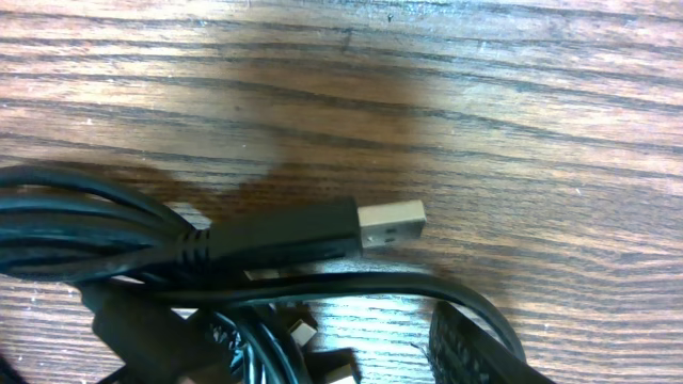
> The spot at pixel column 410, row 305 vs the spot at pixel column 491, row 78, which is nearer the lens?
The spot at pixel column 491, row 78 is closest.
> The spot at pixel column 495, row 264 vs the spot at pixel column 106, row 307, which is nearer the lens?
The spot at pixel column 106, row 307 is closest.
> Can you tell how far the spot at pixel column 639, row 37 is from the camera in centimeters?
7.8 cm from the camera.
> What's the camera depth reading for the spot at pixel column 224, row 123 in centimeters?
Close to 8.8 cm.
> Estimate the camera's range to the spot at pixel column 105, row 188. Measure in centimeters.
I'd estimate 9.0 cm.
